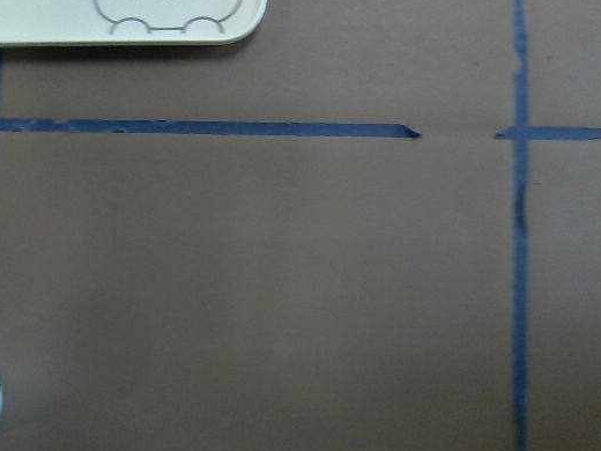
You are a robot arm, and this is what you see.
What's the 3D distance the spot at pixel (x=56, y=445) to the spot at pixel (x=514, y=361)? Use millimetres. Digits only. 333
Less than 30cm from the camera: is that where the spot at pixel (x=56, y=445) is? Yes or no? No.
